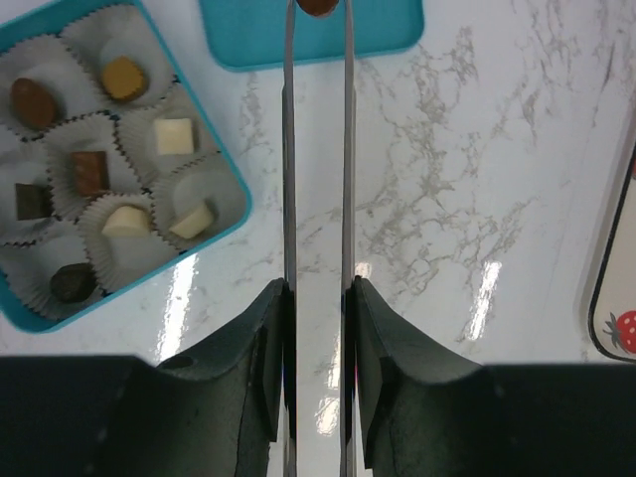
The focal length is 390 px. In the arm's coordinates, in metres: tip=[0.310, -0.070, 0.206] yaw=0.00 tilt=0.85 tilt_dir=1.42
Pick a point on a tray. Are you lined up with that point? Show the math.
Tray: pixel (243, 29)
Going straight down, the gripper lands at: (284, 251)
Gap right in the picture ≈ -0.033 m
Gap up in the picture ≈ 0.184 m
Picture right, in the arm's axes = (cos(yaw), sin(yaw)) = (cos(0.00), sin(0.00)) = (1.000, 0.000)
Picture up, in the arm's axes = (-sin(yaw), cos(yaw)) = (0.000, 1.000)
Move = gap right · picture right + gap up · picture up = -0.033 · (1.000, 0.000) + 0.184 · (0.000, 1.000) = (-0.033, 0.184) m
Target = tip + move = (0.310, -0.070) + (-0.033, 0.184) = (0.277, 0.114) m
Distance to move = √((-0.033)² + 0.184²) = 0.187 m
Lined up (within 0.02 m)? 0.187 ≥ 0.02, so no
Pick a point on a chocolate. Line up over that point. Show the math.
Chocolate: pixel (74, 283)
Going straight down, the gripper lands at: (284, 251)
Gap right in the picture ≈ -0.164 m
Gap up in the picture ≈ -0.021 m
Picture right, in the arm's axes = (cos(yaw), sin(yaw)) = (cos(0.00), sin(0.00)) = (1.000, 0.000)
Picture up, in the arm's axes = (-sin(yaw), cos(yaw)) = (0.000, 1.000)
Move = gap right · picture right + gap up · picture up = -0.164 · (1.000, 0.000) + (-0.021) · (0.000, 1.000) = (-0.164, -0.021) m
Target = tip + move = (0.310, -0.070) + (-0.164, -0.021) = (0.146, -0.091) m
Distance to move = √((-0.164)² + (-0.021)²) = 0.165 m
Already lined up (within 0.02 m)? 0.165 ≥ 0.02, so no
